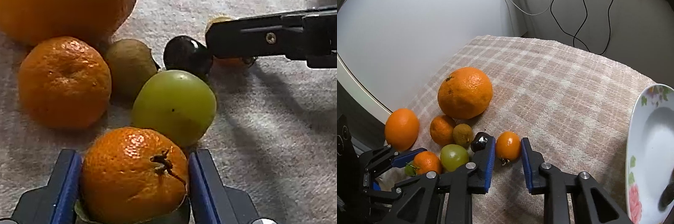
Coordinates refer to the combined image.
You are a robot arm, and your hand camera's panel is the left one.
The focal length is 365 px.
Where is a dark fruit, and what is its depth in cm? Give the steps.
Location: (185, 55)
Edge pixels: (164, 48), (213, 63)
Apparent span = sqrt((213 - 164)^2 + (63 - 48)^2) = 51 px
Real span: about 2.4 cm
Distance from the camera = focal length * real span / apparent span = 365 * 2.4 / 51 = 17.2 cm
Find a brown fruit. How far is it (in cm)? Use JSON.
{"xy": [131, 66], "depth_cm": 15.7}
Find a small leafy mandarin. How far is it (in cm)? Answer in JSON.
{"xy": [134, 176], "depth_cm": 9.8}
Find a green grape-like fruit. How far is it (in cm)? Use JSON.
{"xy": [174, 108], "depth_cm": 13.6}
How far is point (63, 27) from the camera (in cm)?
15.3
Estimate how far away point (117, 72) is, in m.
0.157
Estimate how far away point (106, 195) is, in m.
0.098
